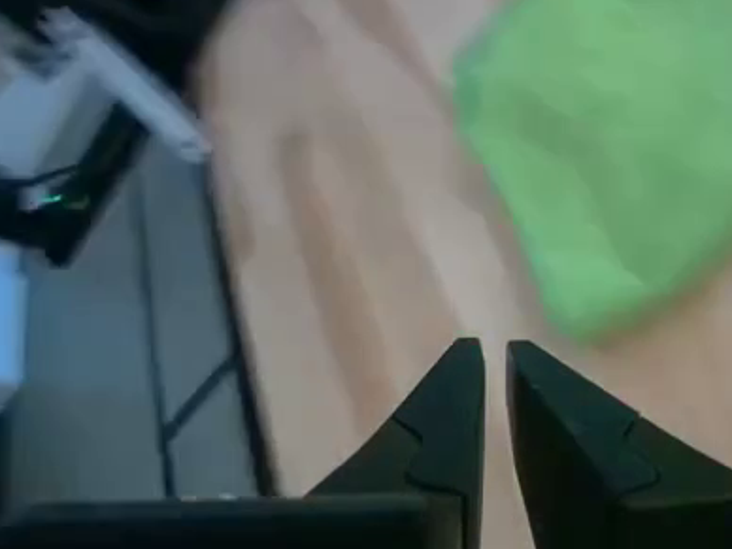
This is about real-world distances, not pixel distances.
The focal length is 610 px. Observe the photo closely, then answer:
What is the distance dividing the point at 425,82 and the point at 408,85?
13 millimetres

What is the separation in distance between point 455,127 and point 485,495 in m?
0.16

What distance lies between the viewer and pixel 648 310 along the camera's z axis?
0.20 meters

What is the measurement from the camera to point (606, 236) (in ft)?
0.70

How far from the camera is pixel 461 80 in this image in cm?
29.0

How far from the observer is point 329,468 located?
0.981ft

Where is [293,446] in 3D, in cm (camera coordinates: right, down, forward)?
(-3.6, 8.8, 32.5)

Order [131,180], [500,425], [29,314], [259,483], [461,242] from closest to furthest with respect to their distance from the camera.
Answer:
1. [500,425]
2. [461,242]
3. [259,483]
4. [131,180]
5. [29,314]

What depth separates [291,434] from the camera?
0.33m

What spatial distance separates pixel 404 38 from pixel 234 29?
232mm

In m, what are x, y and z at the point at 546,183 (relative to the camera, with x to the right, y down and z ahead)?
(0.072, -0.036, 0.238)

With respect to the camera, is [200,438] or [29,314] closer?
[200,438]

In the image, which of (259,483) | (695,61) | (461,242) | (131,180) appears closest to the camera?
(695,61)

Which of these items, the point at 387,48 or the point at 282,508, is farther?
the point at 387,48

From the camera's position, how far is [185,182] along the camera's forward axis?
509 millimetres

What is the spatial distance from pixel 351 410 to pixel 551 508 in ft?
0.73

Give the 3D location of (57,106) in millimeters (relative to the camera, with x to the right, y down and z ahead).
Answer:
(-1634, -903, 3524)

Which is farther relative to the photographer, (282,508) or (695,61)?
(695,61)

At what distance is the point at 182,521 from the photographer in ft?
0.12

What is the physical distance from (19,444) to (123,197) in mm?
3336

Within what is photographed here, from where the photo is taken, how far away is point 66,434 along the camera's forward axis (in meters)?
2.96

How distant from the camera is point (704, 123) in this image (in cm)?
19.2

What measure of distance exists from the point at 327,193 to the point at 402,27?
0.331 feet
